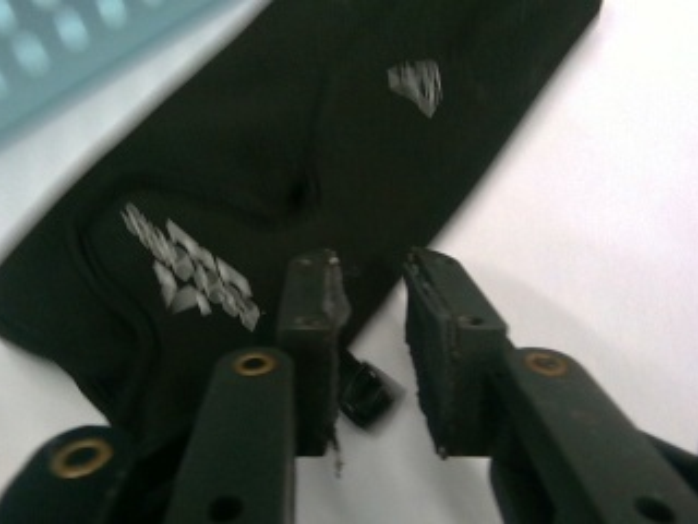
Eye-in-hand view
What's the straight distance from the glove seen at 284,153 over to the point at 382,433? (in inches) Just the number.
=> 2.9
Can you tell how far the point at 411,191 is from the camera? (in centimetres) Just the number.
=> 11.7
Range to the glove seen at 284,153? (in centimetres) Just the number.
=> 12.5
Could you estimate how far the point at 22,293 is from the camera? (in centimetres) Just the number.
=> 11.4
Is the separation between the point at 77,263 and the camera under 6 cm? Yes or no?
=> No.
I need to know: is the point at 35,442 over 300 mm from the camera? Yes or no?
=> No.
